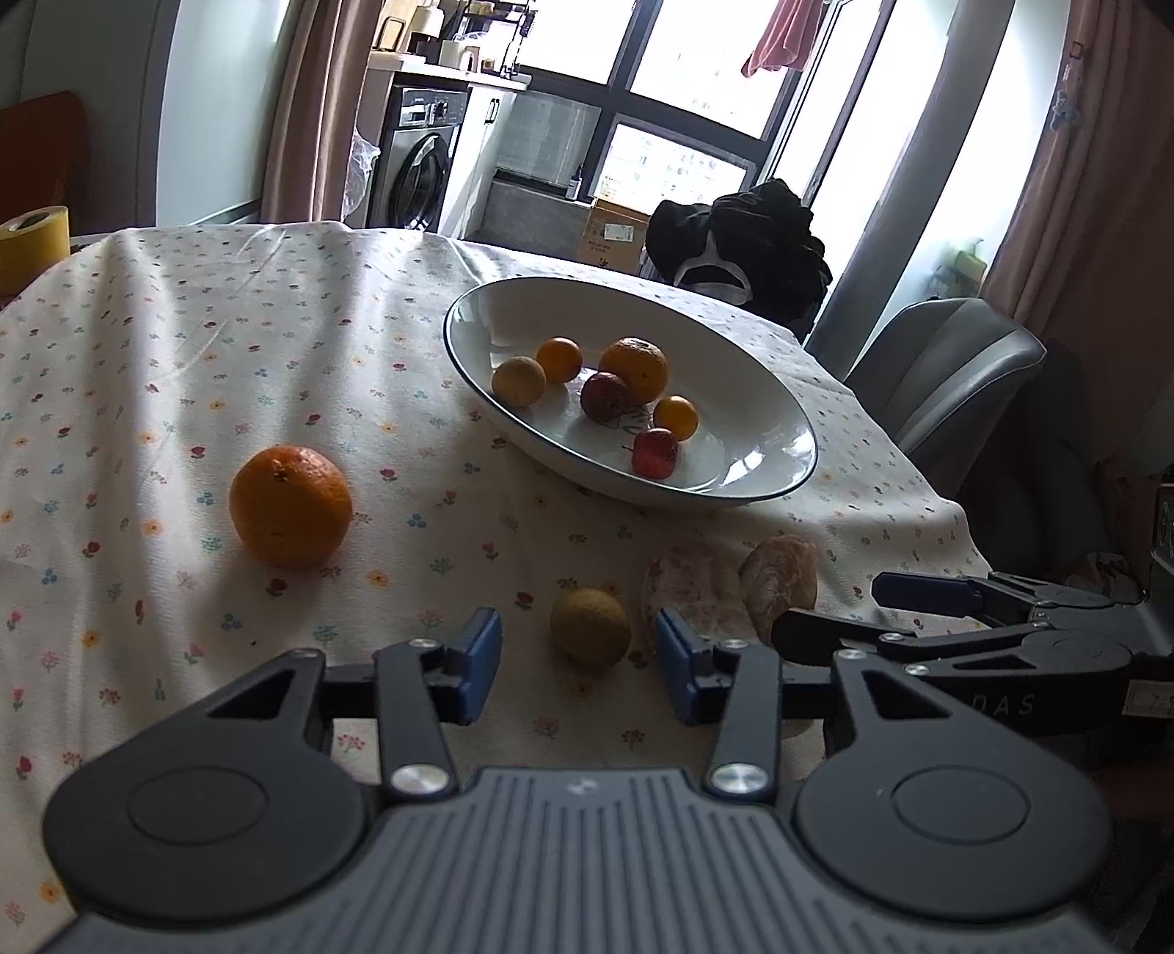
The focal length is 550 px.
* **far object the cloth vs the large orange:** the cloth
* **distance between the small yellow-green fruit seen at (591, 627) and the bowl seen at (763, 410):** 0.204 metres
* **distance from camera to the small yellow-green fruit:** 0.173 metres
* **the small yellow-green fruit measured width:** 0.028 metres
